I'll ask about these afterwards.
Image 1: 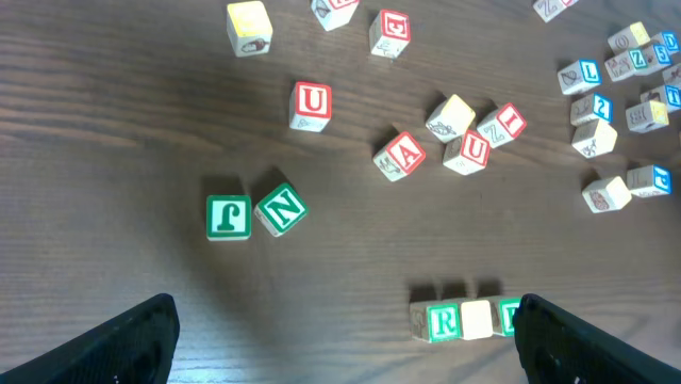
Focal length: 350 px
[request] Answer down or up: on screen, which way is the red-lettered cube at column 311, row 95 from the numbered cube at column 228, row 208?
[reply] Up
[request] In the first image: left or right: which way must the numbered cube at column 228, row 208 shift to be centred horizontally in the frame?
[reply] Right
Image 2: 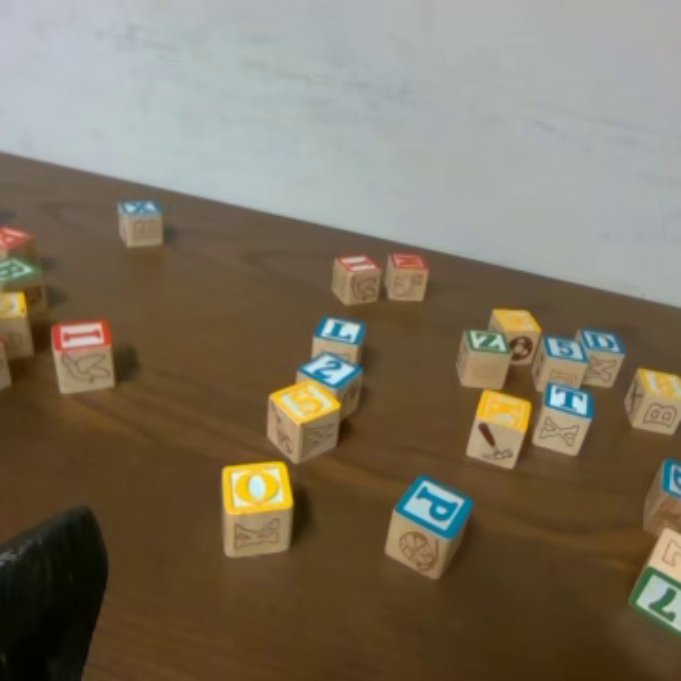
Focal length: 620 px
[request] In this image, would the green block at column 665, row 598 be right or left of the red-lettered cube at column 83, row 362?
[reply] Right
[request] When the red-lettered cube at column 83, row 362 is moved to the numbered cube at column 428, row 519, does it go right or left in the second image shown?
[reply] Right
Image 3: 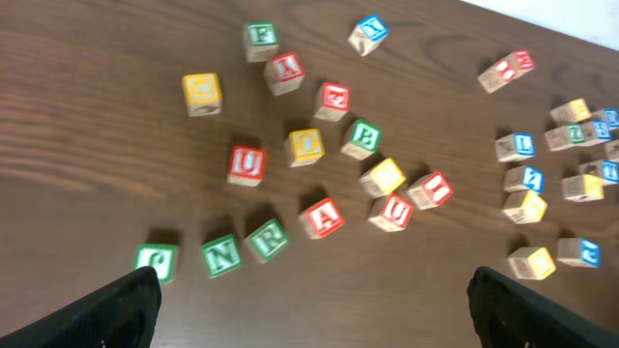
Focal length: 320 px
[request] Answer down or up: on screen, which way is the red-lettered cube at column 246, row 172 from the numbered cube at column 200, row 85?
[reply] Down
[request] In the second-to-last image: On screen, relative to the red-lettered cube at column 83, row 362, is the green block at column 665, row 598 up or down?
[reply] Down
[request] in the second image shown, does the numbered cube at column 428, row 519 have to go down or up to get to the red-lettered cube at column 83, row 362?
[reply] Up
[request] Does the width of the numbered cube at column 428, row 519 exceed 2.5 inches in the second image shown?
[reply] No
